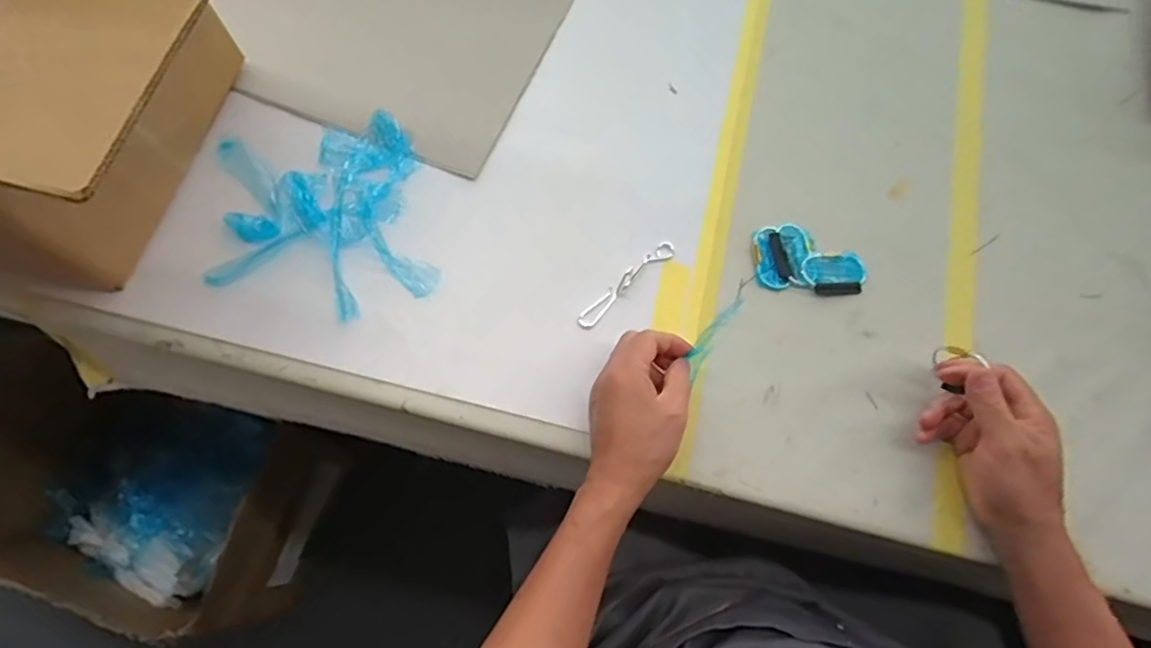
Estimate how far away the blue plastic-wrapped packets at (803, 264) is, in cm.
53.5
